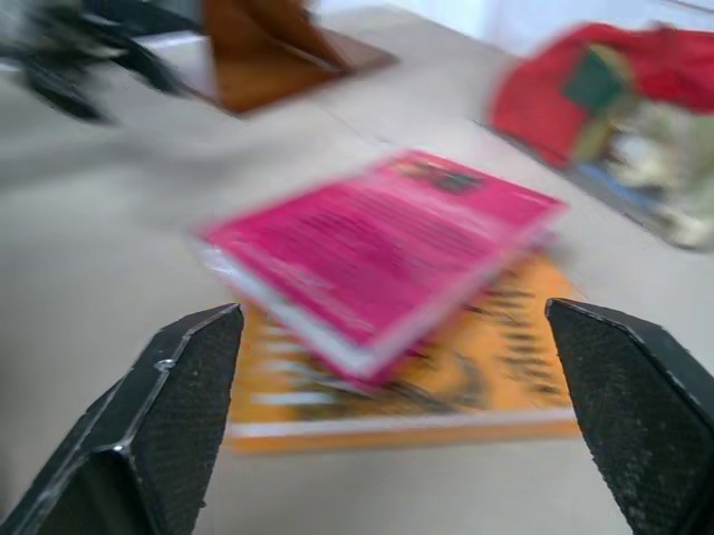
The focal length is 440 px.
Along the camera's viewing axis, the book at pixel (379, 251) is 291 millimetres out.
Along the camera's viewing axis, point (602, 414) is 80 millimetres out.
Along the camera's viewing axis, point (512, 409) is 245 millimetres out.
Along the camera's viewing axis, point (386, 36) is 745 millimetres out.
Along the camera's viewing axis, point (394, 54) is 680 millimetres out.
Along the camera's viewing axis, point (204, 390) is 81 millimetres out.
